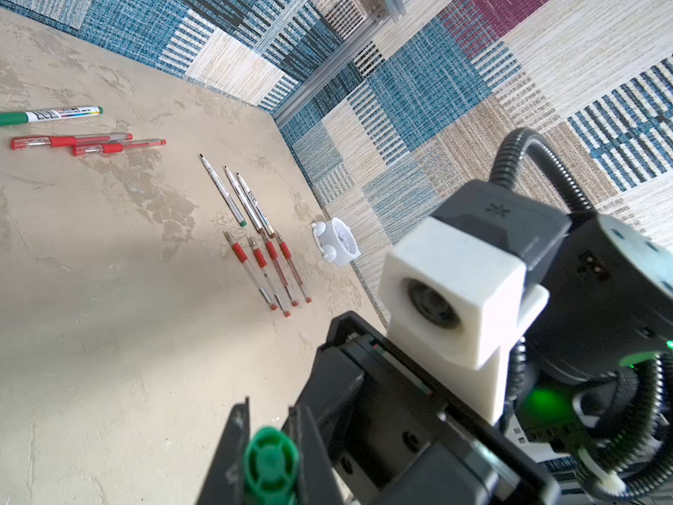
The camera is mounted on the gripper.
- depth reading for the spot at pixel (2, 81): 28 centimeters
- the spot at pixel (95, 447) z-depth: 23 centimeters
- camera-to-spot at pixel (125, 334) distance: 29 centimeters
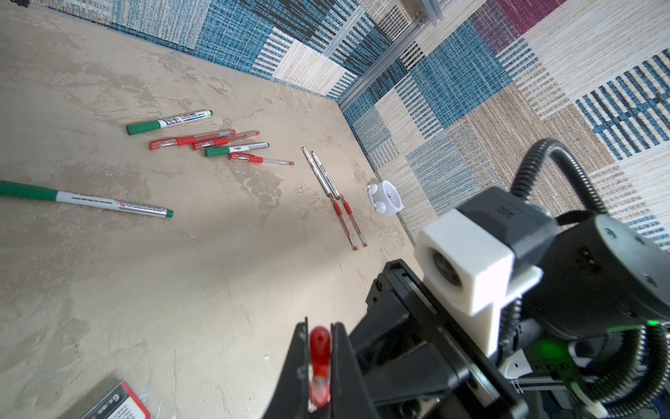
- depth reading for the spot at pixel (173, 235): 29 centimeters
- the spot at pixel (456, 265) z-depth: 9 centimeters
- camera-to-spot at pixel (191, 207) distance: 32 centimeters
